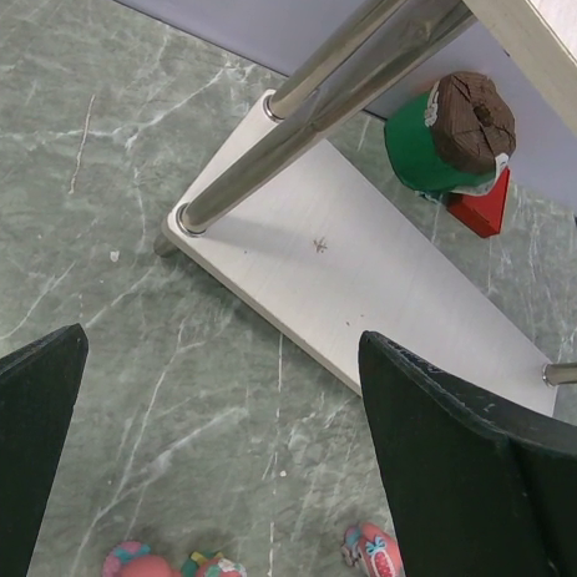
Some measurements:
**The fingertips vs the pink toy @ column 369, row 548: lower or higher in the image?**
The fingertips are higher in the image.

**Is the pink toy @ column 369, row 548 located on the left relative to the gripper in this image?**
No.

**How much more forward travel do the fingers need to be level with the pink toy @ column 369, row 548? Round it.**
1 centimetre.

